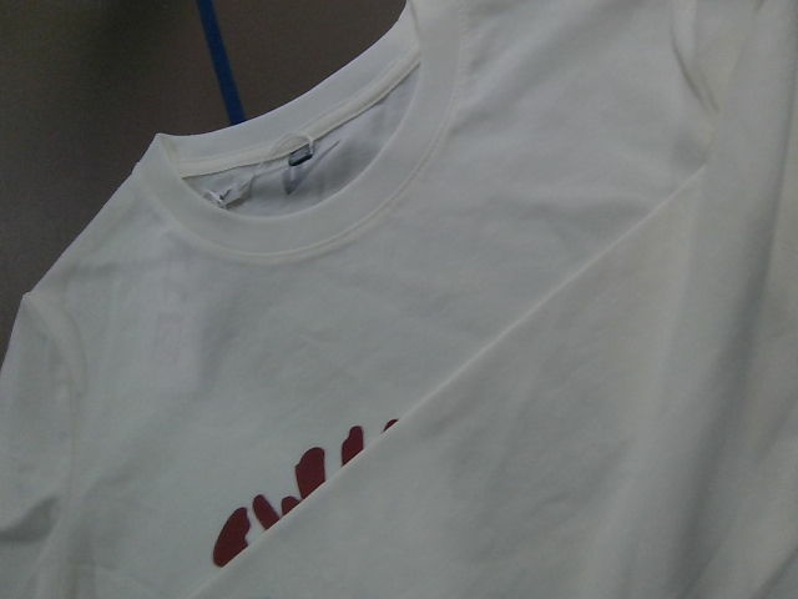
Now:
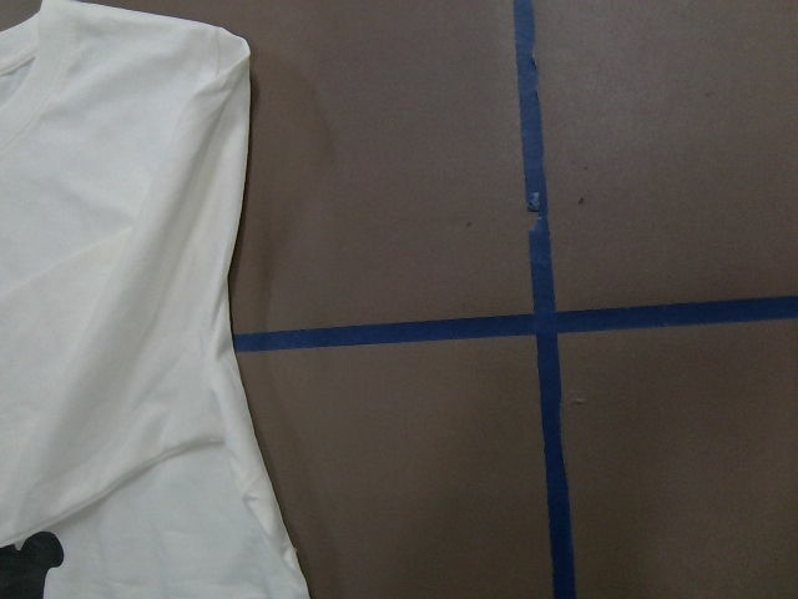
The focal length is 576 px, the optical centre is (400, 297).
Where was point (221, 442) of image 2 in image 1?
out of view
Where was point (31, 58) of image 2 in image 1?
[408, 71]
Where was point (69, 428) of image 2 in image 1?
[664, 514]
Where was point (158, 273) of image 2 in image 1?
[732, 261]
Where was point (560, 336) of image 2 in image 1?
out of view
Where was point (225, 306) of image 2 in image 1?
out of view
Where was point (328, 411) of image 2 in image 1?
out of view
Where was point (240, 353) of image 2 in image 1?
out of view
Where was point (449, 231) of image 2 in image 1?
out of view
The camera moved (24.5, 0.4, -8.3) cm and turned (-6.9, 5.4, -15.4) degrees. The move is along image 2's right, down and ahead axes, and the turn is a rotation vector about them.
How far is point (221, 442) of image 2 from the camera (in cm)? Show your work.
In image 1: out of view, so can't triangulate
Depth ≈ 30.5 cm
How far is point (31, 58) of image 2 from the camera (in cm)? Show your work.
In image 1: (408, 71)
Lens distortion: small
Without the rotation = (408, 71) rotated by (6.9, -5.4, 15.4) degrees = (426, -8)
Disparity in x = 426 − 31 = 395 px
Pixels from centre = 426 − 400 = 26 px
Depth = (focal length × move right − pixels from centre × move ahead) / disparity = (576 × 24.5 − 26 × (-8.3)) / 395 = (14112 − (-215.8)) / 395 = 14327.8 / 395 = 36.3 cm
